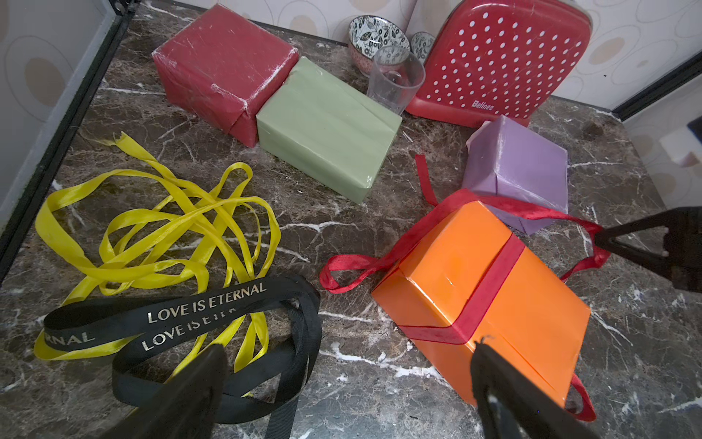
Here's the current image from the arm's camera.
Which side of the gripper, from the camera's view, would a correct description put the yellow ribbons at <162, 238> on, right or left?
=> left
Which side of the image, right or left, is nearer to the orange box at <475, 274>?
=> right
